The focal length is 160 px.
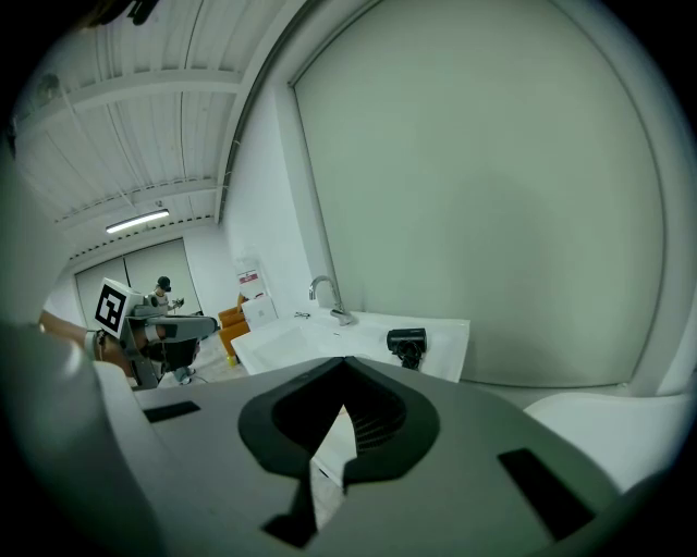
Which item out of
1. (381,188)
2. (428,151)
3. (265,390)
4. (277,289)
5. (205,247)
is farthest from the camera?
(205,247)

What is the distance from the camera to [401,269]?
0.715 m

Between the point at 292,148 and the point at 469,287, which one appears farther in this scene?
the point at 292,148

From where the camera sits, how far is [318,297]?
990mm

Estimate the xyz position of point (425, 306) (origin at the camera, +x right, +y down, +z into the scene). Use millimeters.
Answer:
(334, 133, 675)

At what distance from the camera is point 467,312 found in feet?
1.808

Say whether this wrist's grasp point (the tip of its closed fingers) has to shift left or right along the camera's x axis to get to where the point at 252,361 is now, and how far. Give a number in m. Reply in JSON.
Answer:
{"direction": "left", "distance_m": 0.402}

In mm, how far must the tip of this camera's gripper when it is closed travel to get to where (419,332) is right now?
428

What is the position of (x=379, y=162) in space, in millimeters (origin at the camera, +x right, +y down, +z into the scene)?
(136, -501, 637)

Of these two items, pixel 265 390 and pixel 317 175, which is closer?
pixel 265 390

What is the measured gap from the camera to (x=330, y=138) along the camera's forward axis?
0.777 meters

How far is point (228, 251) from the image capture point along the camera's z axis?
388.6 cm

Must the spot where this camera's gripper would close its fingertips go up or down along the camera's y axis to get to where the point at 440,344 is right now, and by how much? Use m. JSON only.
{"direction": "down", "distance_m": 0.169}

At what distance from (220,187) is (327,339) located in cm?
315.9

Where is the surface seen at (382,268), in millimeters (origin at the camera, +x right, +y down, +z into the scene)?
(165, -37, 784)

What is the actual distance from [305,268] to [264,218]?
28.35 inches

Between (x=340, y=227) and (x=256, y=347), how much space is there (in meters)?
0.792

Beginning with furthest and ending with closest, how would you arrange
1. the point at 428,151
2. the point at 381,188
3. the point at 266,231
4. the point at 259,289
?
1. the point at 259,289
2. the point at 266,231
3. the point at 381,188
4. the point at 428,151

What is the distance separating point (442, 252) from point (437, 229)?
0.304 ft

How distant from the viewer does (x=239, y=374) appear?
168.4 centimetres

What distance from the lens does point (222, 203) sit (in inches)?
116.68

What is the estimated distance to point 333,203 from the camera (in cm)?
90.0

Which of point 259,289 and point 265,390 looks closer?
point 265,390

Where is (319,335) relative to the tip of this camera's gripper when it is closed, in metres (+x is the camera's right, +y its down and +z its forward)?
(-0.144, 0.259, 0.716)

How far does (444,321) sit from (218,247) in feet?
16.732

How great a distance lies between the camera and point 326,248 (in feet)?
3.398

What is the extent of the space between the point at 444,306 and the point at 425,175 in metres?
0.519
